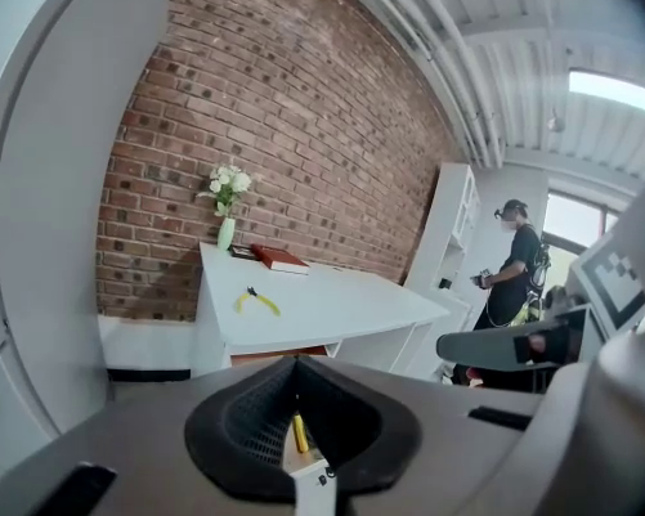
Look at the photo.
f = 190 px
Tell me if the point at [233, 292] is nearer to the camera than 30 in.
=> Yes.
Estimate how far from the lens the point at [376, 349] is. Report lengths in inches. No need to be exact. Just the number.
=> 37
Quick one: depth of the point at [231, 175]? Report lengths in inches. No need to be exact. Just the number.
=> 23
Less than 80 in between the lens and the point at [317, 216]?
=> Yes.
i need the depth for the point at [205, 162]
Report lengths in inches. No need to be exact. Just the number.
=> 24
